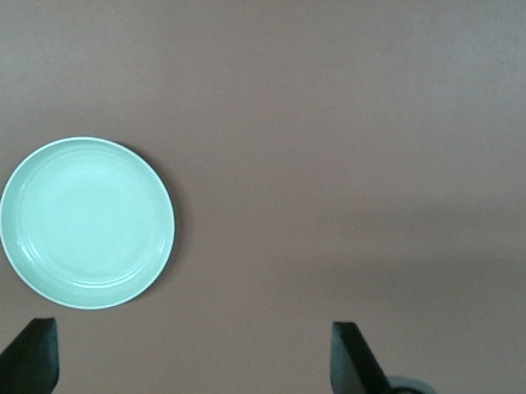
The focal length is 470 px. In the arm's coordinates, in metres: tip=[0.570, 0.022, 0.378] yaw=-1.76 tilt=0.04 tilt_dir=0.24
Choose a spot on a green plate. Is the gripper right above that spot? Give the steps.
Green plate: pixel (87, 222)
Going straight down, the gripper lands at: (223, 187)
Error right in the picture: about -0.159 m
Error up in the picture: about -0.040 m
Picture right, in the arm's axes = (cos(yaw), sin(yaw)) = (cos(-1.76), sin(-1.76)) = (-0.188, -0.982)
Picture up, in the arm's axes = (-sin(yaw), cos(yaw)) = (0.982, -0.188)
Move = error right * picture right + error up * picture up = -0.159 * (-0.188, -0.982) + (-0.040) * (0.982, -0.188) = (-0.009, 0.164) m
Target = tip + move = (0.570, 0.022) + (-0.009, 0.164) = (0.561, 0.186) m
Distance to move = sqrt((-0.009)^2 + 0.164^2) = 0.164 m
Lined up (within 0.02 m)? 0.164 >= 0.02, so no
